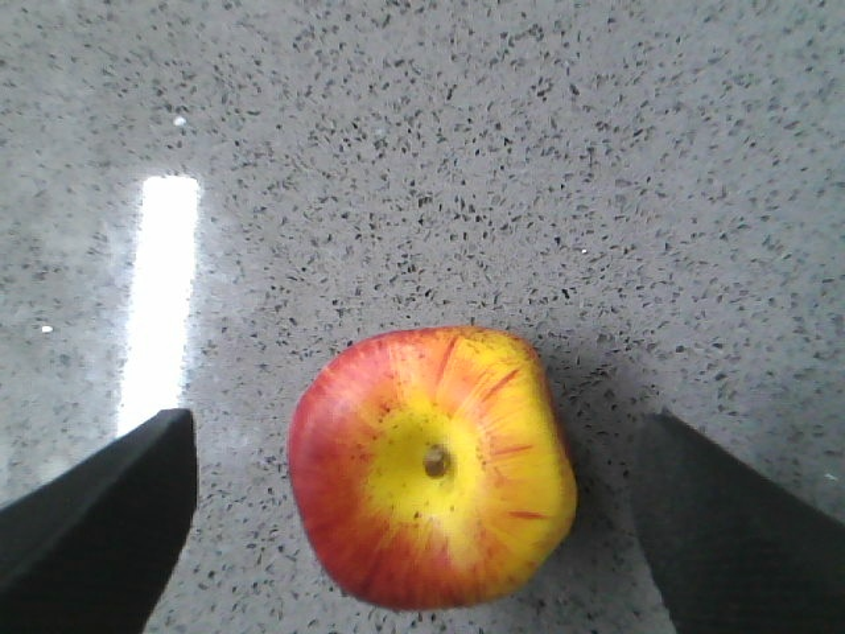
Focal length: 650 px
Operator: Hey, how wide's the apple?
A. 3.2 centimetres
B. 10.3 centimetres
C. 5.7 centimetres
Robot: C
